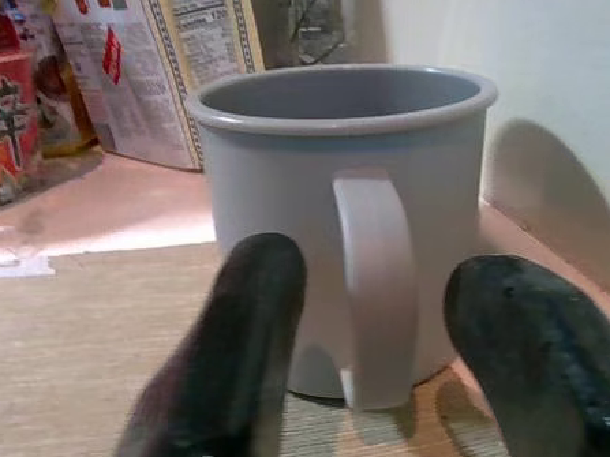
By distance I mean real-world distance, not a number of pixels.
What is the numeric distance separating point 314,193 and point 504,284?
0.05 metres

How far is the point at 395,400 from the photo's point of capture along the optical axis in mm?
121

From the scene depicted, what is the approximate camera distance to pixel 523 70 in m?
0.16

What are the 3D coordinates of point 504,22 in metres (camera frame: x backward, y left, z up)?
(-0.167, -0.061, 0.063)

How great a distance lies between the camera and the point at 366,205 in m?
0.11

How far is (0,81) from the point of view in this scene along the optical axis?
0.31 meters

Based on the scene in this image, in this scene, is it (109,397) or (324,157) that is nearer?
(324,157)

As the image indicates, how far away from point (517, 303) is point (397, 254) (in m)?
0.03

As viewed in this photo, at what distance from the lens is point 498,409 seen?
0.09 meters

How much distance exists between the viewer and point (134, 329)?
192 millimetres

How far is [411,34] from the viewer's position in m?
0.26

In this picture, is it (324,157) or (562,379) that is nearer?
(562,379)

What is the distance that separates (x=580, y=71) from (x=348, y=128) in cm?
6.3

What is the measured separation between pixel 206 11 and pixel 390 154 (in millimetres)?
257

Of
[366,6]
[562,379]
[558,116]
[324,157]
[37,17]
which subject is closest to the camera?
[562,379]

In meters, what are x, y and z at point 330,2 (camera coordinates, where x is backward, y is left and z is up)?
(-0.425, -0.020, 0.172)

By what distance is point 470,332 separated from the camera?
0.332 ft

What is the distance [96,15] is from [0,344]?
23.7 centimetres

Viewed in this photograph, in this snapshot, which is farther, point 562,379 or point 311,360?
point 311,360

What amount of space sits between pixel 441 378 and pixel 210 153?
0.292 feet

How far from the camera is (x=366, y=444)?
0.13 metres

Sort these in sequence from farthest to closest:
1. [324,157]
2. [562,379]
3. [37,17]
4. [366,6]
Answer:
[37,17]
[366,6]
[324,157]
[562,379]

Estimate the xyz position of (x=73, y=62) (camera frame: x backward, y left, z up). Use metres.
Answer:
(-0.401, 0.162, 0.116)
